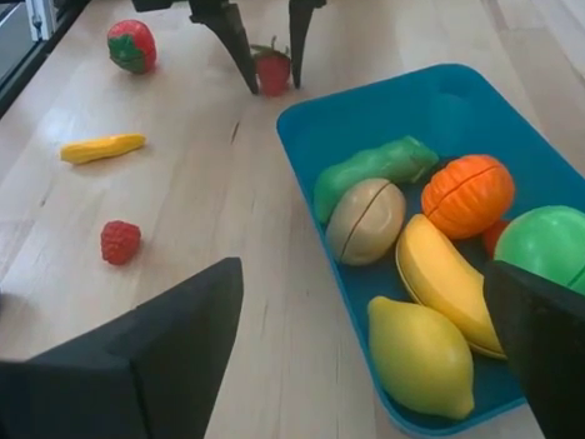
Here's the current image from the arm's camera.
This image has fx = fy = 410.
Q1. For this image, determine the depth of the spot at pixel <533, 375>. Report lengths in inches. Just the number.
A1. 3.3

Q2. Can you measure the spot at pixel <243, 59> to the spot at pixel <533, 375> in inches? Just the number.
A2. 12.5

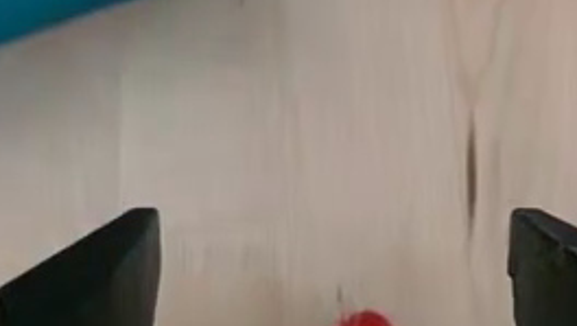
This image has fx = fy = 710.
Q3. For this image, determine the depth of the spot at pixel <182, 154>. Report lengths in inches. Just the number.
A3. 7.6

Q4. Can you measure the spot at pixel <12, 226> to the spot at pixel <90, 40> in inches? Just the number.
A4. 2.2

